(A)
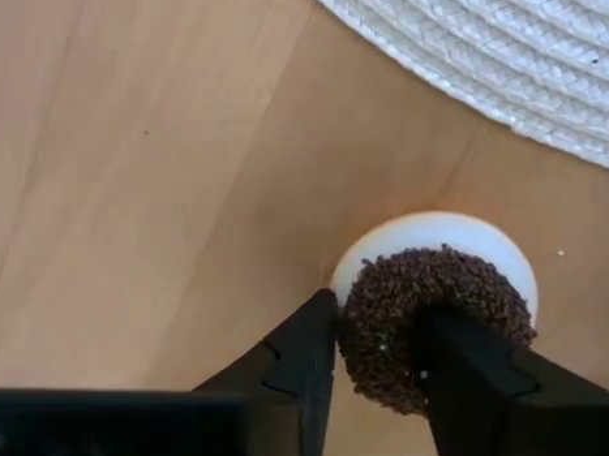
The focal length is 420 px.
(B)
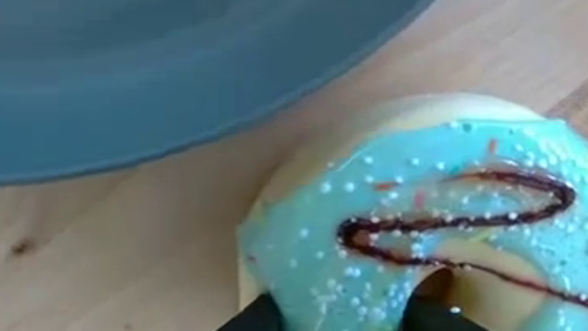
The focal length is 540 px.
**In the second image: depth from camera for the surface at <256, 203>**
9.0 centimeters

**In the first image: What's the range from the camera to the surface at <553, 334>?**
10.3 centimeters

